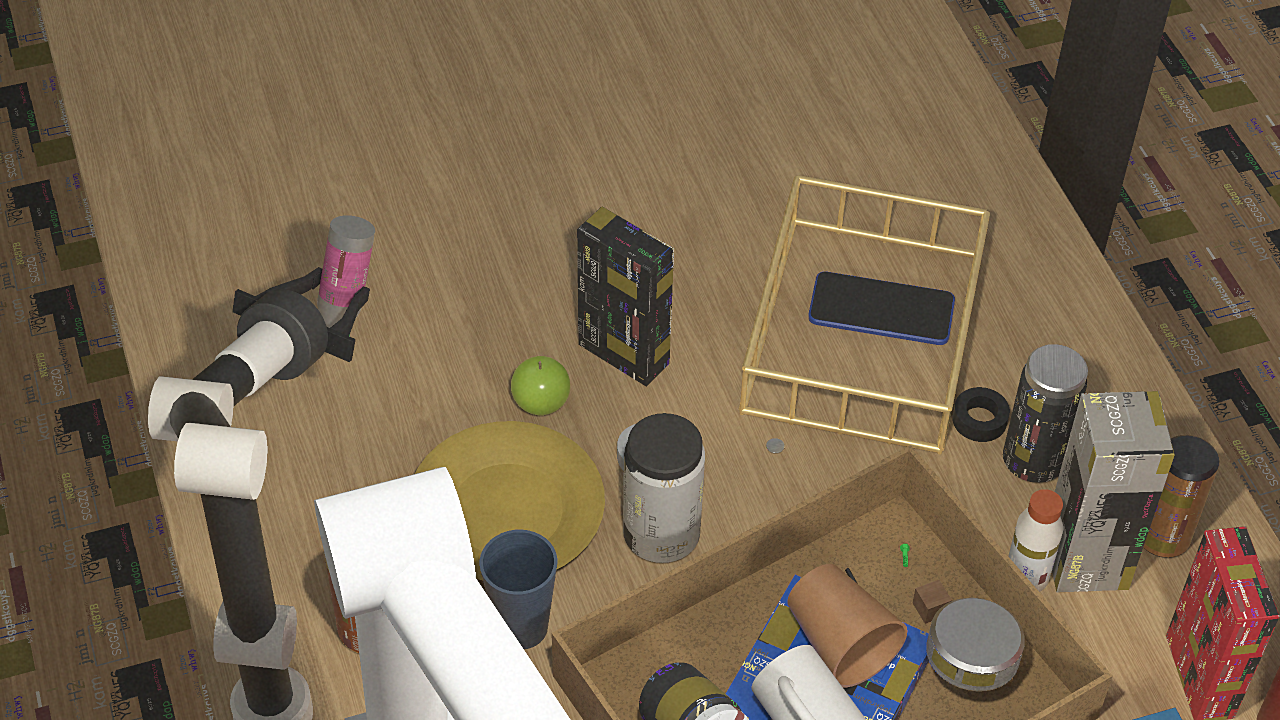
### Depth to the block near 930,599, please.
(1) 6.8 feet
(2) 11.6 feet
(1) 6.8 feet

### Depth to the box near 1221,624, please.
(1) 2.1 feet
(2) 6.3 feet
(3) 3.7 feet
(2) 6.3 feet

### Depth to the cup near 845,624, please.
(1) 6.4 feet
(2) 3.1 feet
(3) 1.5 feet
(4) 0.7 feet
(1) 6.4 feet

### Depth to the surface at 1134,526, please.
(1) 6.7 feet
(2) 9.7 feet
(1) 6.7 feet

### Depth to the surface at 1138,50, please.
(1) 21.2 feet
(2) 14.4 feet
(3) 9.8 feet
(3) 9.8 feet

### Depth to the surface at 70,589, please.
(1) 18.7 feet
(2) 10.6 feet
(2) 10.6 feet

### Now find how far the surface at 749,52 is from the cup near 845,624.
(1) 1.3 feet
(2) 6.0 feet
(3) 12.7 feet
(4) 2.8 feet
(4) 2.8 feet

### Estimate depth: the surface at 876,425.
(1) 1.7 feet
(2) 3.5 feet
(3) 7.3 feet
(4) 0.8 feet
(3) 7.3 feet

